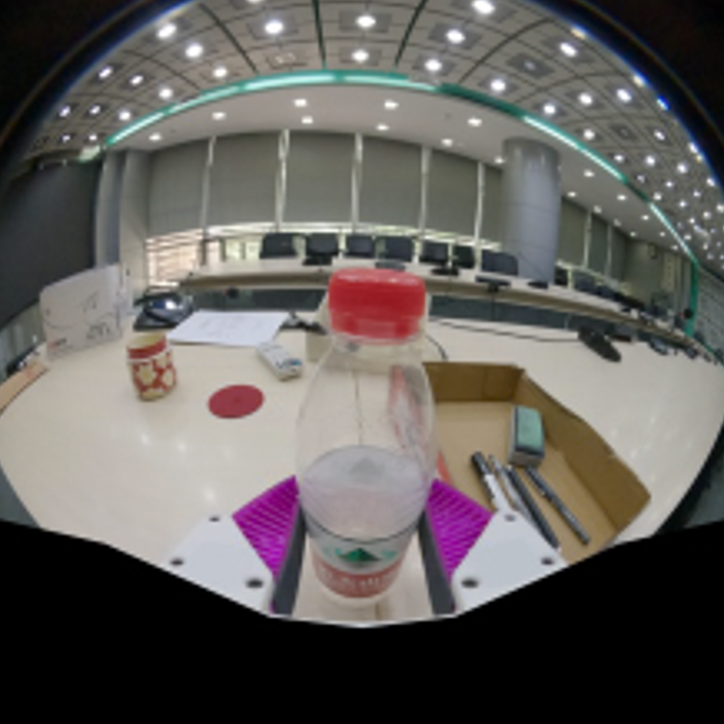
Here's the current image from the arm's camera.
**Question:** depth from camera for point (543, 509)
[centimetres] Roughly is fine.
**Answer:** 24

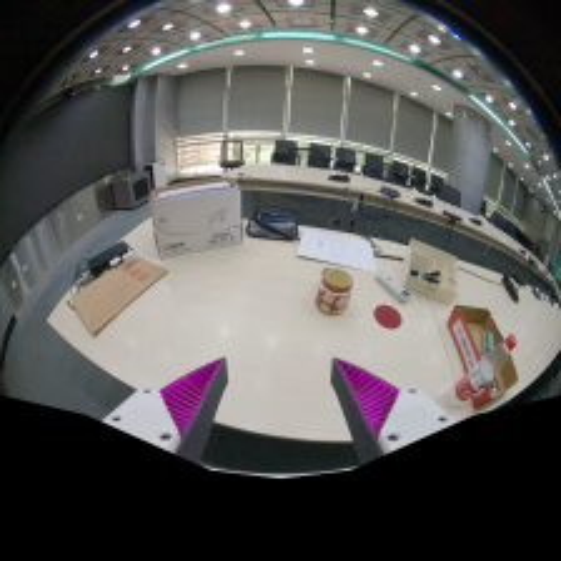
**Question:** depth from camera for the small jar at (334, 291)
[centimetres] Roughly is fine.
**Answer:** 52

